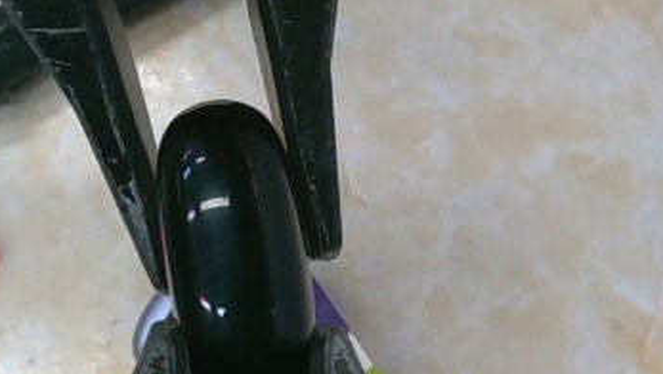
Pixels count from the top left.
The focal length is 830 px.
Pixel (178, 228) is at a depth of 0.130 m.
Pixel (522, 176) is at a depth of 0.460 m.
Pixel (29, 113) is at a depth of 0.443 m.
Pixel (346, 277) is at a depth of 0.435 m.
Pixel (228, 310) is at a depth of 0.126 m.
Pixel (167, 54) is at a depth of 0.460 m.
